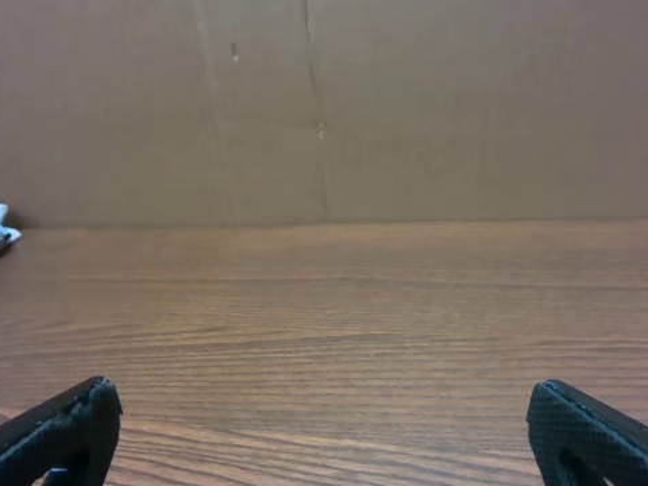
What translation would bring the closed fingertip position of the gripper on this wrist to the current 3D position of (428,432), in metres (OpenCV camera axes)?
(0.074, 0.098, 0.211)

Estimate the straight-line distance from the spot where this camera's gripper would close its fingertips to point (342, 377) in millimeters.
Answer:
280

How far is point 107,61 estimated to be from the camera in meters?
0.609

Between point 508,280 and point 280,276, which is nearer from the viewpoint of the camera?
point 508,280

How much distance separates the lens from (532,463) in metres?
0.276

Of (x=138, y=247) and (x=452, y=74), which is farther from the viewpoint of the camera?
(x=138, y=247)

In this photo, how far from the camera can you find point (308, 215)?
656 millimetres

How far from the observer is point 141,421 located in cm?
34.0

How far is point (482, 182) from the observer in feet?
1.920

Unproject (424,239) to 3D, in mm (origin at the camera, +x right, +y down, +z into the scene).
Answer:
(133, -4, 578)

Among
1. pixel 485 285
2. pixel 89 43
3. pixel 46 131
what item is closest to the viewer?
pixel 485 285

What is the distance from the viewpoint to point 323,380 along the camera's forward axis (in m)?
0.363

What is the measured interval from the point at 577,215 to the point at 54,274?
0.710 metres

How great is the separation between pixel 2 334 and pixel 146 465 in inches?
11.44

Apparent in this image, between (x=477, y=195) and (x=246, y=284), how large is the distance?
329 mm

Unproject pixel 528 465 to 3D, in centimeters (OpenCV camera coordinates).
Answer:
(12.9, 14.0, 27.5)

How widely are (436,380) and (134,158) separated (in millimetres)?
552

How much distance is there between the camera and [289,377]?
1.214 ft

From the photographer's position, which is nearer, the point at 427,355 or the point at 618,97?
the point at 427,355

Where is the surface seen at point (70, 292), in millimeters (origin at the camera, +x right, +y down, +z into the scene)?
(-317, 62, 545)

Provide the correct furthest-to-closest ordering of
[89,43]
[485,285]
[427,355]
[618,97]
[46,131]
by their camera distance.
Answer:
[46,131]
[89,43]
[618,97]
[485,285]
[427,355]

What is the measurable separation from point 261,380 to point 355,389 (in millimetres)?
81

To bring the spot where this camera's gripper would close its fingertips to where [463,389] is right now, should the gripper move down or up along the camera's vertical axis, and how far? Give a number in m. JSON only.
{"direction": "down", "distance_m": 0.079}

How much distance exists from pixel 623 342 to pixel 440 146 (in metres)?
0.313

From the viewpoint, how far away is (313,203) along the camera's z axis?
645 millimetres

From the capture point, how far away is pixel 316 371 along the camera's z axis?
0.372 metres

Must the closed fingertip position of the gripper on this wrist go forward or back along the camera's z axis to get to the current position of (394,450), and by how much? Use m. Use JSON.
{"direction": "forward", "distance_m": 0.200}
